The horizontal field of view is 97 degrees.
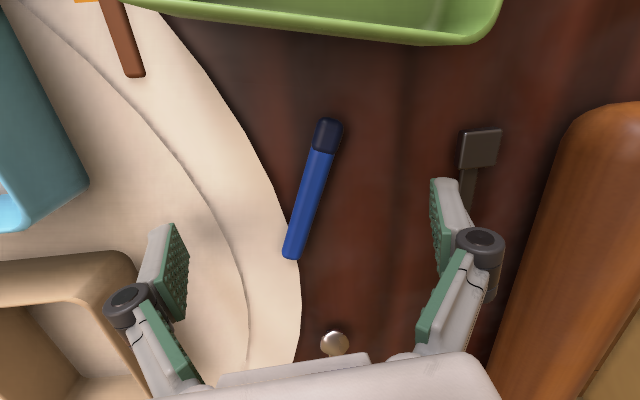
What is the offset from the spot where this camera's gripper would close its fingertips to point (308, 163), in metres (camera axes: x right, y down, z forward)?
(0.002, -0.030, -0.003)

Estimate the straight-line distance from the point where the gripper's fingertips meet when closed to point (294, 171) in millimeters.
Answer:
29

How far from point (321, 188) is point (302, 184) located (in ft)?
0.04

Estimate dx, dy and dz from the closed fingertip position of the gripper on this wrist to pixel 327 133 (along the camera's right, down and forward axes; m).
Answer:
(0.012, -0.045, -0.013)

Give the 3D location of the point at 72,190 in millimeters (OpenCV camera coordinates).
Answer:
(-125, -5, 143)

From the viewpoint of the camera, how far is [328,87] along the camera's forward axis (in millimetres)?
144

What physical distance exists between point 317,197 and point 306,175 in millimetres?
15

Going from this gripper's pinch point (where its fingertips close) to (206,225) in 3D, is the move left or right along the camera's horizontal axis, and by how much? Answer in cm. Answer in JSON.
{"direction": "left", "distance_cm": 6.1}

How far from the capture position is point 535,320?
18.5 centimetres

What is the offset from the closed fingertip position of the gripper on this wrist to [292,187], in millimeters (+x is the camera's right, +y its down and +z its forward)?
(-8, -18, 12)

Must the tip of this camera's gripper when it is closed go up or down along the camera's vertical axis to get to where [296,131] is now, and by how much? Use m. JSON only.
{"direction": "up", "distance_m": 0.048}

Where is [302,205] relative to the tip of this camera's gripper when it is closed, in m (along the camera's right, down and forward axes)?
(-0.002, -0.007, 0.007)

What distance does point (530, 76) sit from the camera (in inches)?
5.81

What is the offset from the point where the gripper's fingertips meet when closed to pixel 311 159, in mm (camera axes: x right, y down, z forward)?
(4, -32, -5)

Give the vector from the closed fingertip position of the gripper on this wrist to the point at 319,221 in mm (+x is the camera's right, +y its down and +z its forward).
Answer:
(8, 4, 25)

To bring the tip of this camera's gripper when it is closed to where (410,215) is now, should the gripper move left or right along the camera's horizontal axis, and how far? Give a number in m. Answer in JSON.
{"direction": "right", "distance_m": 0.068}

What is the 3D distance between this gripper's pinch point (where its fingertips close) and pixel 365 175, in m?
0.04

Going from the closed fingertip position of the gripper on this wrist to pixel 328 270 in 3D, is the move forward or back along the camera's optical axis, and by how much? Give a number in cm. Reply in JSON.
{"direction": "forward", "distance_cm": 4.5}

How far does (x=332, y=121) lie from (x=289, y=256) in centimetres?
8.9

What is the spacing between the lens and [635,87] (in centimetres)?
15.3
